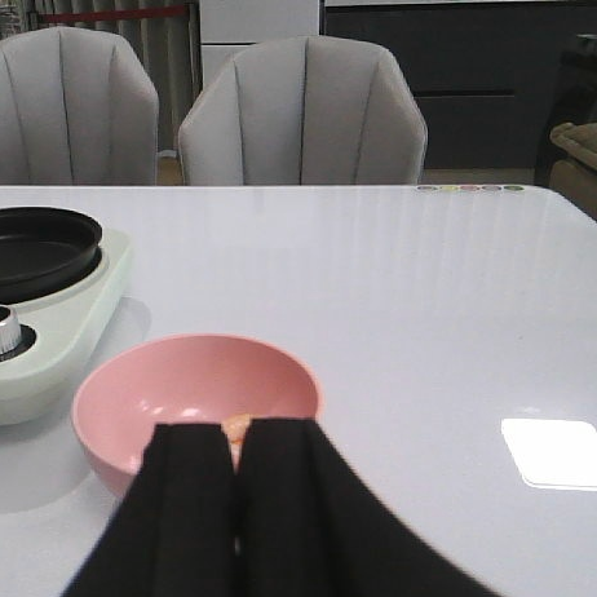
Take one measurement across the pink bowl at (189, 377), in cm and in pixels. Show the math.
Actual span ≈ 13.0 cm
Edges: (80, 440), (289, 355)
Span in the image = √((289 - 80)² + (440 - 355)²) = 226 px
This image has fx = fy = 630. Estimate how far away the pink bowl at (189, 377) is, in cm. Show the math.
Distance = focal length × actual span / span in the image = 630 × 13.0 / 226 = 36.2 cm
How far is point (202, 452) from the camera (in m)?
0.102
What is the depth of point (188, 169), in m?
1.261
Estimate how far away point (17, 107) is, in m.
1.694
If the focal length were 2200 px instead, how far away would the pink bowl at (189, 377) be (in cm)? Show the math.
Distance = focal length × actual span / span in the image = 2200 × 13.0 / 226 = 126.5 cm
